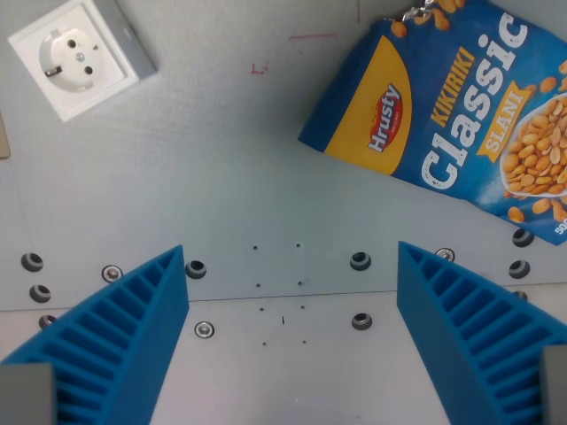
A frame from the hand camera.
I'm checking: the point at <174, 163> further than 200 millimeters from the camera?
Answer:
Yes.
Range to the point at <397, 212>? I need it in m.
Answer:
0.433 meters.
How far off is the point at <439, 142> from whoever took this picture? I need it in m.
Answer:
0.378 meters.
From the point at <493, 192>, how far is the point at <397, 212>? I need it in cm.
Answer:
7.3 centimeters.
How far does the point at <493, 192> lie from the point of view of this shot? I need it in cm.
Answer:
39.9 centimeters.
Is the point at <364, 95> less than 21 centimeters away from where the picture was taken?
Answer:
No.
